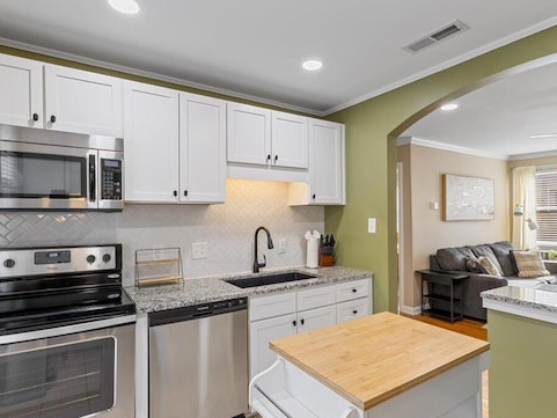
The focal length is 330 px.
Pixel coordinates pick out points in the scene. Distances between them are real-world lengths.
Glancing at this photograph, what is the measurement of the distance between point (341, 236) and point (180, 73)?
2088 mm

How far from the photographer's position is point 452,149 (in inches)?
218

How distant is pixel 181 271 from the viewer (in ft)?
8.47

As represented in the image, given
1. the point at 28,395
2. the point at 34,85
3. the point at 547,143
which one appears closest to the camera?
the point at 28,395

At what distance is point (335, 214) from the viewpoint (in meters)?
3.44

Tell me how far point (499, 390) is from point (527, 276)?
389 centimetres

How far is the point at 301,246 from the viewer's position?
3.36 meters

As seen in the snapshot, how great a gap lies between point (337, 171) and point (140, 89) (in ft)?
6.16

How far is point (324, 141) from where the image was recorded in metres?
3.18

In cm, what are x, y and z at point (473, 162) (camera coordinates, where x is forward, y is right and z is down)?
(593, 353, -83)

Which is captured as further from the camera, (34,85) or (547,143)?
(547,143)

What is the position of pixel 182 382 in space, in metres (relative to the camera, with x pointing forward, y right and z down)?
(2.01, -0.60, 1.08)

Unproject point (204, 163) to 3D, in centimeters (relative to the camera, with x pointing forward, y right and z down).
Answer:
(249, -56, -34)

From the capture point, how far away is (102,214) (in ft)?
7.74

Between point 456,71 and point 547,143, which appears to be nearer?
point 456,71

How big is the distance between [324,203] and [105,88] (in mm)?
2009

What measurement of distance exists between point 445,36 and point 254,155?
1546 millimetres

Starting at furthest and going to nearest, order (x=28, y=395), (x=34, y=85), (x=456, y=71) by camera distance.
(x=456, y=71) > (x=34, y=85) > (x=28, y=395)

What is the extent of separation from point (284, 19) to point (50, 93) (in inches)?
56.3

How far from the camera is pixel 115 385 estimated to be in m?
1.77

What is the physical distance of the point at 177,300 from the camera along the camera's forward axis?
6.65 ft

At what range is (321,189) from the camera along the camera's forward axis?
315 cm

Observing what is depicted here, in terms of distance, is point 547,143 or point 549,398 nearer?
point 549,398
